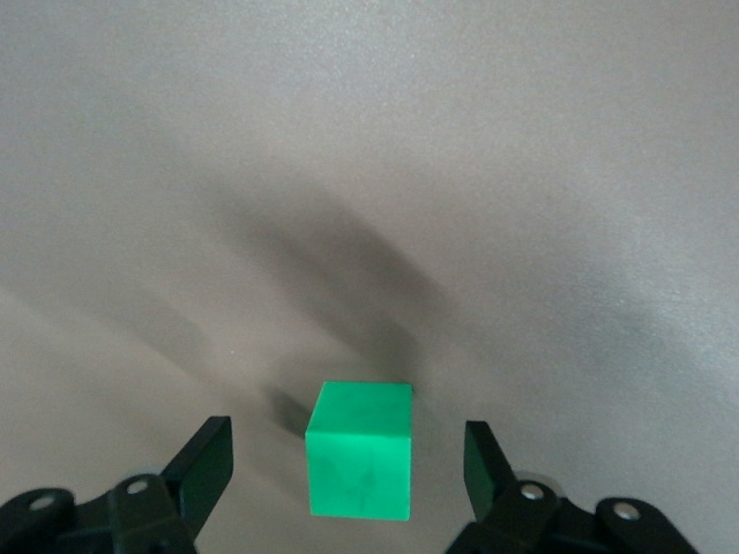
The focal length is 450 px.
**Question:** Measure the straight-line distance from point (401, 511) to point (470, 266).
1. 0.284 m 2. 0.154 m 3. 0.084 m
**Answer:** 3

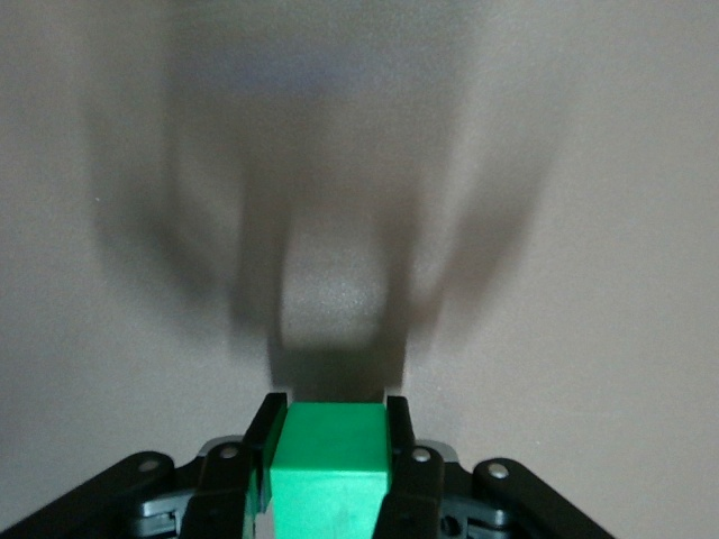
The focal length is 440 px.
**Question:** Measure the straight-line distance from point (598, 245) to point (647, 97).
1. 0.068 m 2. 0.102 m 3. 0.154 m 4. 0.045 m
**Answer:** 4

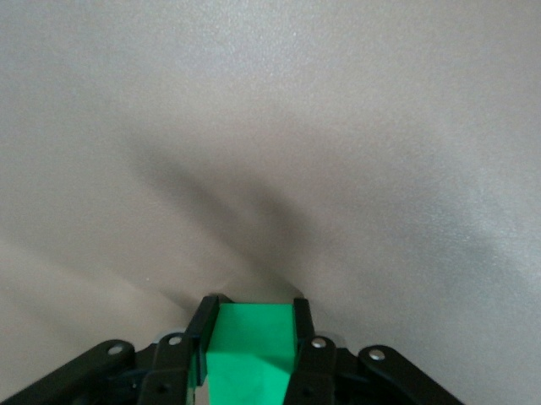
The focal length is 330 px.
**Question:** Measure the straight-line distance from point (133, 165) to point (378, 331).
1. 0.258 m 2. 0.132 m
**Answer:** 2

